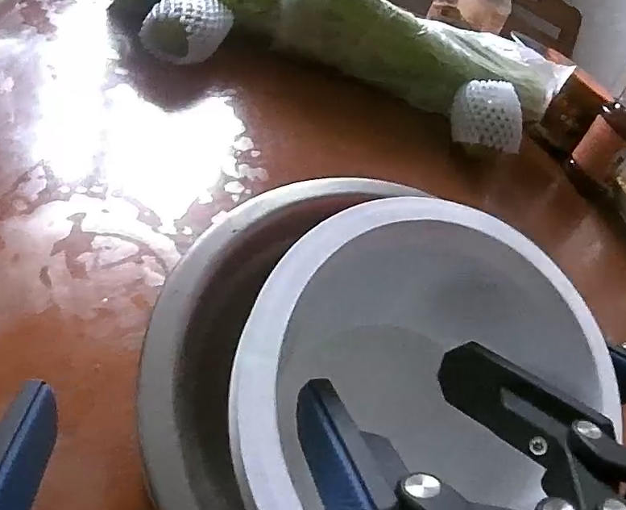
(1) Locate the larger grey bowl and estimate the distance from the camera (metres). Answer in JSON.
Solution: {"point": [187, 343], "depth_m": 0.111}
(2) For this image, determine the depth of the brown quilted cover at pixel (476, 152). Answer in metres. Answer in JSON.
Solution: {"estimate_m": null}
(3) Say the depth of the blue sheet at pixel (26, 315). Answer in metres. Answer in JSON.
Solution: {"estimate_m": null}
